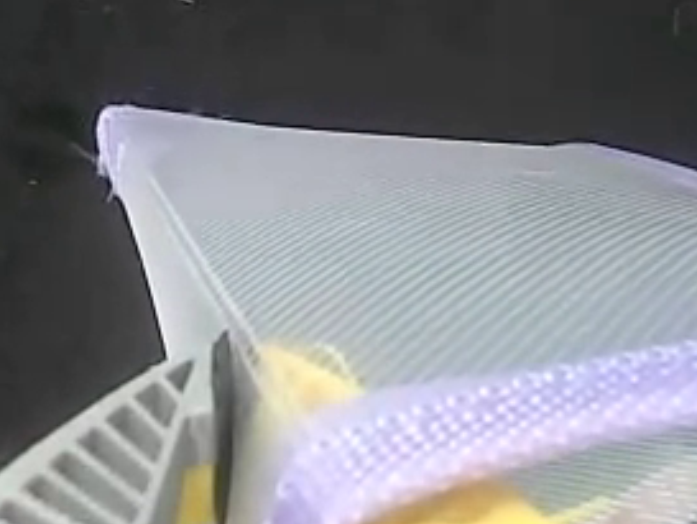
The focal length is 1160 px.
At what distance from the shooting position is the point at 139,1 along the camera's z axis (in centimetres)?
28.4

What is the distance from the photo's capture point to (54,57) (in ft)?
0.923

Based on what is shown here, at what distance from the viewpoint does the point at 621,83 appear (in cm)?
30.7

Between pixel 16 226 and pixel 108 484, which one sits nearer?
pixel 108 484

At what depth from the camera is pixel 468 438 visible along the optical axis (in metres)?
0.105

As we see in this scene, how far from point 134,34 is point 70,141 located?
0.031m

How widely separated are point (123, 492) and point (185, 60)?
0.196 meters

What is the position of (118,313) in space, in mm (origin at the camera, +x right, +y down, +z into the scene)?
(-56, 12, 286)

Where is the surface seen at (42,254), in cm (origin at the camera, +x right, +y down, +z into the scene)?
(-7.4, -0.2, 28.3)

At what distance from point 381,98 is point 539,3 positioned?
5.0 cm

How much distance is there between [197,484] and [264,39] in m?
0.190

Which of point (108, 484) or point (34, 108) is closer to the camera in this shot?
point (108, 484)

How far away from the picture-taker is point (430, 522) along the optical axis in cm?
10.1

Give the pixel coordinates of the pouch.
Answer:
(591, 254)

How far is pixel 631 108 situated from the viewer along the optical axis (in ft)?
1.009

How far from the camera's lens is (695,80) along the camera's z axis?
0.311m

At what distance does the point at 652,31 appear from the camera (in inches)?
12.14
